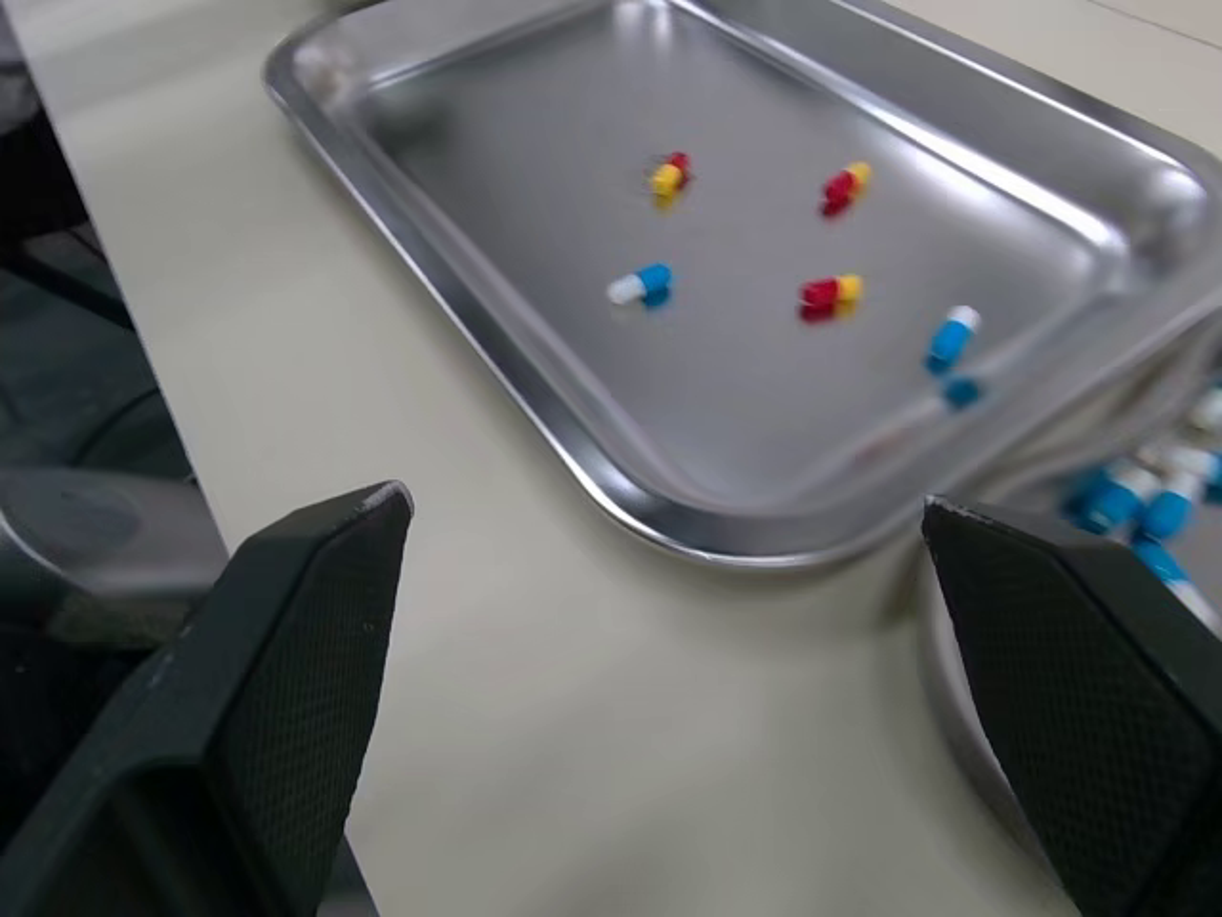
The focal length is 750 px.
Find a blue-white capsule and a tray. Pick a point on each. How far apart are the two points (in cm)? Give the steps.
Blue-white capsule: pixel (961, 323), depth ≈ 20.7 cm
Tray: pixel (745, 434), depth ≈ 20.0 cm
Offset across the image ≈ 6.9 cm
Depth offset = 20.7 - 20.0 = 0.7 cm
Distance = sqrt(offset across the image^2 + depth offset^2) = sqrt(6.9^2 + 0.7^2) = 6.9 cm
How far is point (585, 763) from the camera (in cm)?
15.2
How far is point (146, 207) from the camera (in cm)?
28.6
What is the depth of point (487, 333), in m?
0.194
